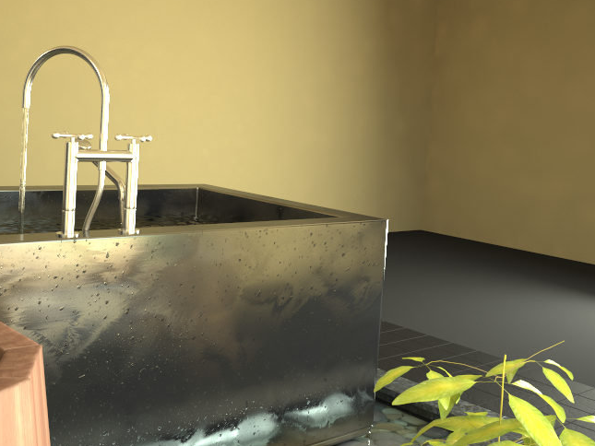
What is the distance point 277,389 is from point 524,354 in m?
1.84

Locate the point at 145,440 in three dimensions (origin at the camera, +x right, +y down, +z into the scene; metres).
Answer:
(-0.39, 0.57, 2.20)

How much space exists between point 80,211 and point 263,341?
3.32 ft

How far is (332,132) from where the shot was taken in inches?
277

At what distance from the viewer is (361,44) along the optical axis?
712cm

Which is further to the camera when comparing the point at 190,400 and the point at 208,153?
the point at 208,153

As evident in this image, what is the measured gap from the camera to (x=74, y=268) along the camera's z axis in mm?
1992

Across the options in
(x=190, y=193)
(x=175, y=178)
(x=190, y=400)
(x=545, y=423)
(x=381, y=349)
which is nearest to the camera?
(x=545, y=423)

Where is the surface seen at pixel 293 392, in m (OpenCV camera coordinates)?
(-0.01, 0.51, 2.52)

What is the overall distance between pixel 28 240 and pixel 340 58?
17.6ft

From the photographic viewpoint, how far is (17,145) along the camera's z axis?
5299 millimetres

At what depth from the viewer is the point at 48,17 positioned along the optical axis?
208 inches

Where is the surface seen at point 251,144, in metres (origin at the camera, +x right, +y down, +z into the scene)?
(-0.36, -0.63, 6.50)

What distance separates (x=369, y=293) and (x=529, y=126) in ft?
15.7

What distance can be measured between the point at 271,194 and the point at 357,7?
72.0 inches

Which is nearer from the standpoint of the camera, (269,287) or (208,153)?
(269,287)

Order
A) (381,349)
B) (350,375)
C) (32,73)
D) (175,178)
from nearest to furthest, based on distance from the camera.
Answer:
(32,73) → (350,375) → (381,349) → (175,178)

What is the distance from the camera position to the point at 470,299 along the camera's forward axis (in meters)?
5.05

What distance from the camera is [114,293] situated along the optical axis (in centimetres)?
207

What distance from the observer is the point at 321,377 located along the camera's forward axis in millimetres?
2593

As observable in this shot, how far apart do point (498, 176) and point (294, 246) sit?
5.19 meters

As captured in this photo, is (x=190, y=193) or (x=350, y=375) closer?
(x=350, y=375)

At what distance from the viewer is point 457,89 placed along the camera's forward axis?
758 cm
